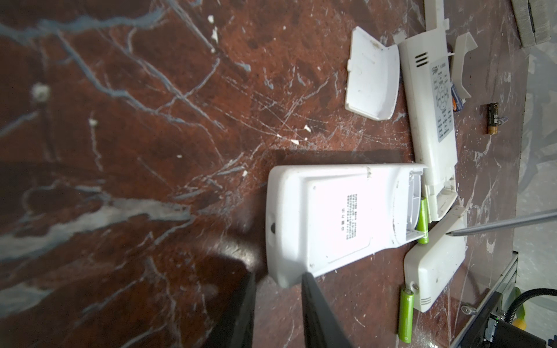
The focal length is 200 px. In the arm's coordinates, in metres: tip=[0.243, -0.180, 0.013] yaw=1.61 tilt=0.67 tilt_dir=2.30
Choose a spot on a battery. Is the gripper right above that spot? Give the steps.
Battery: at (407, 295)
Going straight down, the gripper lands at: (276, 286)
Error right in the picture ≈ 0.142 m
Error up in the picture ≈ -0.058 m
Picture right, in the arm's axes = (cos(yaw), sin(yaw)) = (cos(1.61), sin(1.61)) = (-0.039, 0.999)
Picture up, in the arm's axes = (-sin(yaw), cos(yaw)) = (-0.999, -0.039)
Move = error right × picture right + error up × picture up = 0.142 × (-0.039, 0.999) + (-0.058) × (-0.999, -0.039) = (0.052, 0.144) m
Goal = tip + move = (0.243, -0.180) + (0.052, 0.144) = (0.295, -0.036) m
Distance to move = √(0.052² + 0.144²) = 0.153 m
Lined up (within 0.02 m)? 0.153 ≥ 0.02, so no
